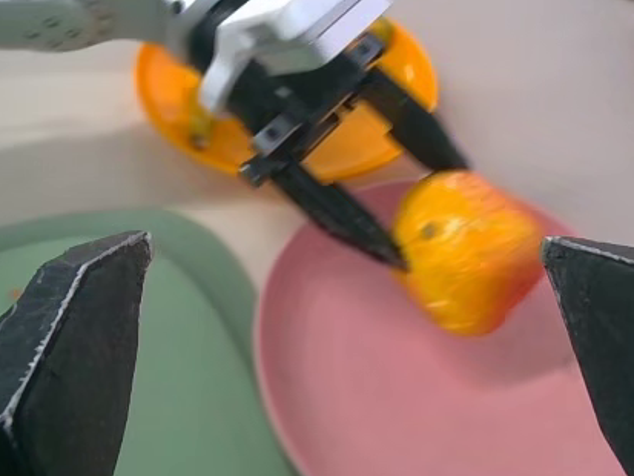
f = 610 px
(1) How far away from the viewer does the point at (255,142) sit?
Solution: 10.1 in
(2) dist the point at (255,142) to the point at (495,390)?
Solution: 6.2 in
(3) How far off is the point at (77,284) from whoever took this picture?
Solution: 2.9 in
